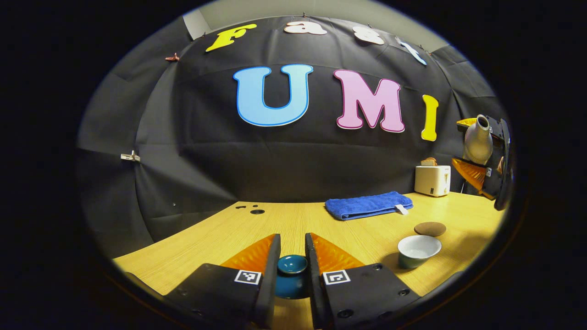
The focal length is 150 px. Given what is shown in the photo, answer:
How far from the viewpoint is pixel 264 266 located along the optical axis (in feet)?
0.259

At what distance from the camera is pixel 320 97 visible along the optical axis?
1.689 ft

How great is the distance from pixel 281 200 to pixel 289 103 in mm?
468

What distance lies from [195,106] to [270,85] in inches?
13.83

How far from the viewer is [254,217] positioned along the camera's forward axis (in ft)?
1.481

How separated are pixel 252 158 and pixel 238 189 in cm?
17.2

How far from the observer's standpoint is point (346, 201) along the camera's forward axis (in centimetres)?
56.4

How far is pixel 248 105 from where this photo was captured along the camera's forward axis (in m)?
0.508

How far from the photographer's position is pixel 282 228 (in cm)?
37.2

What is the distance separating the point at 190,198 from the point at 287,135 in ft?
1.728

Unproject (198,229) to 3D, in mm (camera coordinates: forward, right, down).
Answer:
(302, -251, 185)

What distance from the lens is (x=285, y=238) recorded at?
0.315m

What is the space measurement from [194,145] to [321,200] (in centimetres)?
63.4

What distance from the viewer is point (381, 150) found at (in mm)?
580

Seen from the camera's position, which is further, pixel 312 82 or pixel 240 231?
pixel 312 82

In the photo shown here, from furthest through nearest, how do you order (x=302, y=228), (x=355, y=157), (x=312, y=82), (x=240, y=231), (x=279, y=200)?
(x=279, y=200), (x=355, y=157), (x=312, y=82), (x=302, y=228), (x=240, y=231)

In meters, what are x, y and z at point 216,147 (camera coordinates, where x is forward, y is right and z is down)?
(0.546, -0.316, -0.099)

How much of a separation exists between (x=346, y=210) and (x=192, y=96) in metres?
0.832

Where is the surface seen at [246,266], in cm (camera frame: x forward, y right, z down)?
(7.5, -3.2, 7.6)

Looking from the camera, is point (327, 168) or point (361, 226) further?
point (327, 168)

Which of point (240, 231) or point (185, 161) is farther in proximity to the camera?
point (185, 161)

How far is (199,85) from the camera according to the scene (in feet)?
1.552

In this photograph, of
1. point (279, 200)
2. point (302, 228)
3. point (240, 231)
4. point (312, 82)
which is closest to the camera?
point (240, 231)
